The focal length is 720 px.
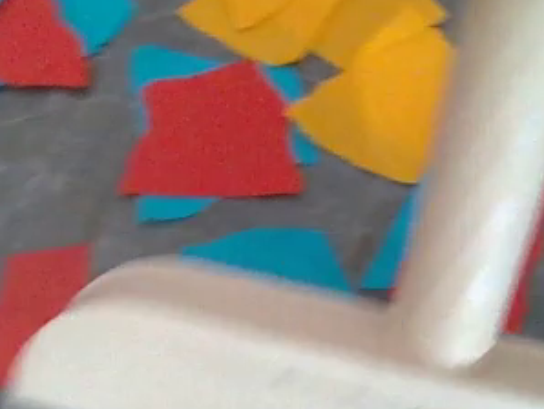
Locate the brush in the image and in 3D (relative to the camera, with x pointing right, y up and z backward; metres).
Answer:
[369, 408], at (0.017, -0.036, -0.125)

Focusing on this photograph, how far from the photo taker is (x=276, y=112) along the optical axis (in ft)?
0.87

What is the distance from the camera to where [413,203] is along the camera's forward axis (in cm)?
24.9

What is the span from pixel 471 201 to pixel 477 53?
23 mm

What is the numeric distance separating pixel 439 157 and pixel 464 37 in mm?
19

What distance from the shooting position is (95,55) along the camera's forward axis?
0.918ft

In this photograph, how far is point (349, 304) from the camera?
13.8 cm

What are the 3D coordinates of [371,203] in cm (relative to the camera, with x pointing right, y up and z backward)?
(3.5, 0.0, -25.0)

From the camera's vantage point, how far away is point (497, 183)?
112 millimetres

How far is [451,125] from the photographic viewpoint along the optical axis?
115 mm

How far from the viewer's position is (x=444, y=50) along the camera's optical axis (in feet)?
0.89

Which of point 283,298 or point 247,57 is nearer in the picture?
point 283,298

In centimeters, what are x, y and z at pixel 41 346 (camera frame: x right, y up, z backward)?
(-4.4, -2.7, -13.8)

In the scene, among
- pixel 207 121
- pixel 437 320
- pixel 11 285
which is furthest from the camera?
pixel 207 121

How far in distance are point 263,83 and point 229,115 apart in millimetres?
19

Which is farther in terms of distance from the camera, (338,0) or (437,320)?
(338,0)

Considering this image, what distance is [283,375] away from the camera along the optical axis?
127 millimetres

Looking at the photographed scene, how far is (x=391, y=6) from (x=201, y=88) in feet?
0.26
